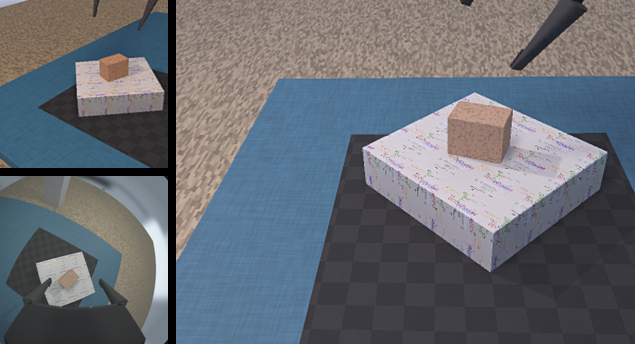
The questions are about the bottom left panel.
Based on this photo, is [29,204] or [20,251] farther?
[29,204]

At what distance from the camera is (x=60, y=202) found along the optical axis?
128.6 centimetres

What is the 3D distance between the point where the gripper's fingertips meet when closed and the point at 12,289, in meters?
0.33

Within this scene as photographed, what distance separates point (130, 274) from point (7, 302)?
2310mm

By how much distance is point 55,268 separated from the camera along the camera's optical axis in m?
0.27

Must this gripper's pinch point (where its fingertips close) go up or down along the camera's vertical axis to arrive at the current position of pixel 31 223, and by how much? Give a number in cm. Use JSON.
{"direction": "up", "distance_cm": 24.8}

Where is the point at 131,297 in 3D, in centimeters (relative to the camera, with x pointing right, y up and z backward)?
(139.3, -106.7, -167.2)

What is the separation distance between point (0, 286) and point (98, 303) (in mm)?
524

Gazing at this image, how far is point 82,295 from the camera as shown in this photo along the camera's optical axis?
282mm

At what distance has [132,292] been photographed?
5.613ft

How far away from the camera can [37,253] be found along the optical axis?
29.7 centimetres

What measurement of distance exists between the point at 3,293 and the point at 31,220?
428 mm

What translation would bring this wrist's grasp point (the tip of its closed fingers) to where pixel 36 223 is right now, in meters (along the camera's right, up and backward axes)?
(-0.239, 0.246, -0.171)

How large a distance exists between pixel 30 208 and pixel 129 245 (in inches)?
98.77

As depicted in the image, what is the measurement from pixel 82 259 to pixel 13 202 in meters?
0.70

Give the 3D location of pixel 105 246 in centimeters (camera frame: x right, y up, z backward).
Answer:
(13.8, 8.1, -45.4)

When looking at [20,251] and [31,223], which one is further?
[31,223]

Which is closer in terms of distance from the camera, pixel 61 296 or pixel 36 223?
pixel 61 296

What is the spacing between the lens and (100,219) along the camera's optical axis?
1.81 meters

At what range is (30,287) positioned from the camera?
25.5 cm

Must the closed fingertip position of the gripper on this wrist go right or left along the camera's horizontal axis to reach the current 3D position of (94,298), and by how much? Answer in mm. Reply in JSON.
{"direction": "right", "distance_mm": 76}

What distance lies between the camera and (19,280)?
23.9 centimetres

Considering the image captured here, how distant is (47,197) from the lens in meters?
1.14

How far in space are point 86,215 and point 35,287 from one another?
6.191 ft

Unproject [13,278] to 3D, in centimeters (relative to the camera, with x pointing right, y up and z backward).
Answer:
(-32.0, -8.4, -22.6)
